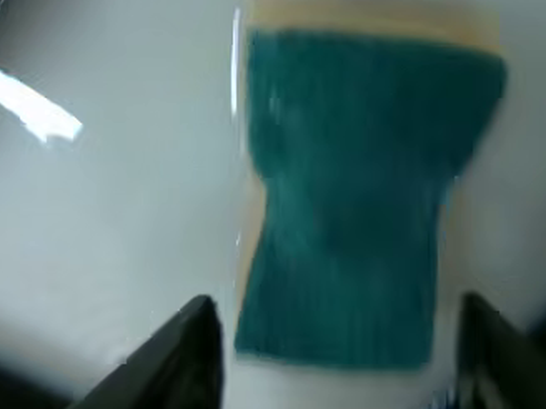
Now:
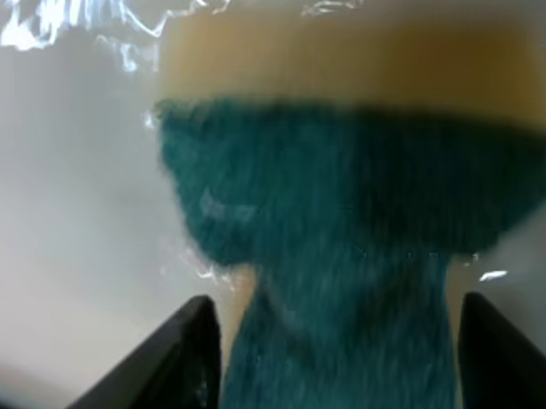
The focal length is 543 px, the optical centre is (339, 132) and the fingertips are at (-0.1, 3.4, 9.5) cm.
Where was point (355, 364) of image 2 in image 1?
[360, 274]
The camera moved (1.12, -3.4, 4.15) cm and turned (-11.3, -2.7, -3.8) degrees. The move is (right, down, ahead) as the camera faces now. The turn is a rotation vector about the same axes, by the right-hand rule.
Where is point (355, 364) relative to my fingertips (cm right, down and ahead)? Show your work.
In image 1: (360, 274)
Lens distortion: small
Without the rotation = (360, 274) rotated by (11.3, 2.7, 3.8) degrees = (379, 166)
Shift in y = 166 − 364 = -198 px
Pixels from centre = 166 − 132 = 34 px
Depth = (focal length × move down − pixels from centre × move ahead) / shift = (543 × (-3.4) − 34 × 4.15) / (-198) = (-1846.2 − 141.1) / (-198) = -1987.3 / (-198) = 10.0 cm
Right of the camera = (x − centre x) × depth / focal length = (355 − 339) × 10.0 / 543 = 0.3 cm
Down from the camera = (y − centre y) × depth / focal length = (364 − 132) × 10.0 / 543 = 4.3 cm
From the fingertips = (right, down, depth) − fingertips = (0.3, 4.3, 10.0) − (-0.1, 3.4, 9.5) = (0.4, 0.9, 0.5) cm
Would closing now pinch that exact spot? maybe
